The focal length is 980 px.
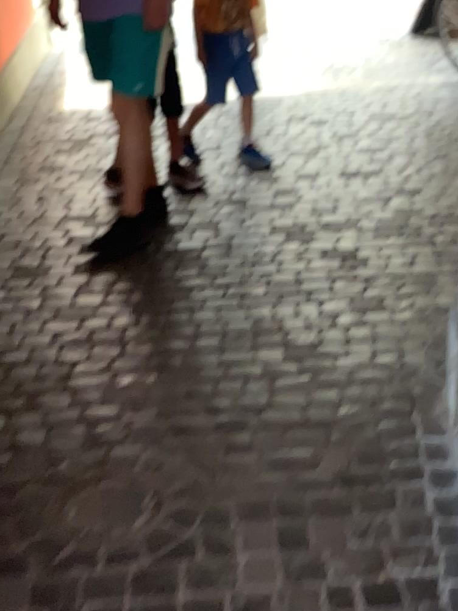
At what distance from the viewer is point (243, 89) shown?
4538 mm

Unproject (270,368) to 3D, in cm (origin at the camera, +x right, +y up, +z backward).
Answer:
(12, -19, -290)

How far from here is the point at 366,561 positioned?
6.97 ft

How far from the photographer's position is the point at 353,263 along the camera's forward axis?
11.6 feet

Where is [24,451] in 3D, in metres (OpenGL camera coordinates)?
(-0.52, -0.37, -2.56)

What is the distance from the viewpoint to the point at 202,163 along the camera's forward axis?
15.4ft

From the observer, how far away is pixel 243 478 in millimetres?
2411

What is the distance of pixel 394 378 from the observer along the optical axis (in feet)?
9.24

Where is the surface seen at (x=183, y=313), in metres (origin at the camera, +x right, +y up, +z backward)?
(-0.15, -0.03, -3.26)

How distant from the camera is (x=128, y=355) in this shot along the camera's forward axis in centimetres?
302

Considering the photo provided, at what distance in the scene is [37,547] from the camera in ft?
7.27

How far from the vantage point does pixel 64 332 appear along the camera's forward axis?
3.17 meters
